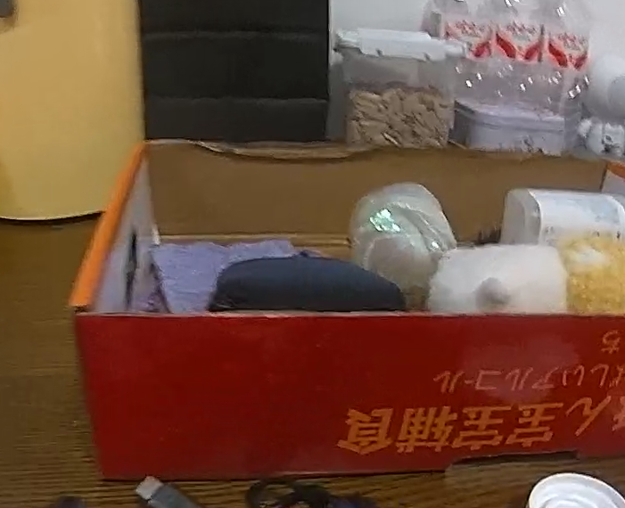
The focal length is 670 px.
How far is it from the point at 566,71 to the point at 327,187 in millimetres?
425

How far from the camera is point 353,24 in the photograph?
699 mm

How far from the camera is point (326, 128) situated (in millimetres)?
652

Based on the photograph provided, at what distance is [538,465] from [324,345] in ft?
0.36

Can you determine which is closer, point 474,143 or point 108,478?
point 108,478

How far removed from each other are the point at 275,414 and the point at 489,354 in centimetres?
7.4

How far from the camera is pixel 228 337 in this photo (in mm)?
199

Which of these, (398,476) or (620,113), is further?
(620,113)

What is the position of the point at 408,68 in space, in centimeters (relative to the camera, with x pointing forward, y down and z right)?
(58.9, -17.0, 9.0)

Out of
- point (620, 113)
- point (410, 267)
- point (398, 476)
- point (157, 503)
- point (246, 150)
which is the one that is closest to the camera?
point (157, 503)

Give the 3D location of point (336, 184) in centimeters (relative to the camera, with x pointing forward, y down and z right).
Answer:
(42.3, -4.4, 1.6)

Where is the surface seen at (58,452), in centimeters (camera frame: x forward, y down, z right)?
(23.6, 7.6, -9.8)

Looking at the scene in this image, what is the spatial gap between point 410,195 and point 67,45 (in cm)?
25.6

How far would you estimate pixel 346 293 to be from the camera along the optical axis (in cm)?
23.9

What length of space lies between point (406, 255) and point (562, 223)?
0.296 ft

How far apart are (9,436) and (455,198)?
1.022ft

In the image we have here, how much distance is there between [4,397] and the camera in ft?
0.87

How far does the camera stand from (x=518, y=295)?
0.29m

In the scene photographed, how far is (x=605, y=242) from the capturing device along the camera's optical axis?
0.32m

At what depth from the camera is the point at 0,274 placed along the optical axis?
379 millimetres

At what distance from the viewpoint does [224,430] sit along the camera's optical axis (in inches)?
8.48

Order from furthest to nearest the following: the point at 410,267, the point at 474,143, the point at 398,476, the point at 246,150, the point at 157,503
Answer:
the point at 474,143, the point at 246,150, the point at 410,267, the point at 398,476, the point at 157,503
